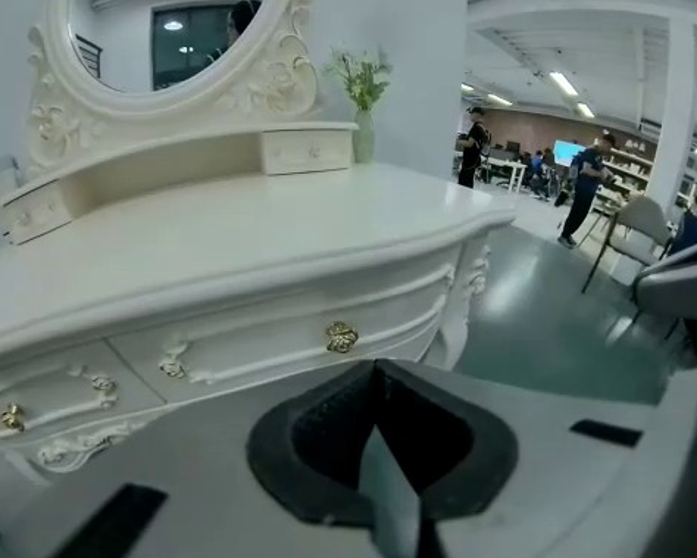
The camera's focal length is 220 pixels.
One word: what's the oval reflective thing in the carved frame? Mirror
How far does the small plant vase near <362, 108> lie from the point of view of this shot? Answer in a sentence. Along the camera's viewing axis, the small plant vase near <362, 108> is 16.1 inches out.
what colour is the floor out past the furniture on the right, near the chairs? The floor there is a grey-green.
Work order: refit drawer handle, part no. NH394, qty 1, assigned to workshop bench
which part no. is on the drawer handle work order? The part number is NH394.
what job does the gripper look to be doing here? It's not clear, but the gripper is in front of a white dressing table and may be about to work on its drawers or top.
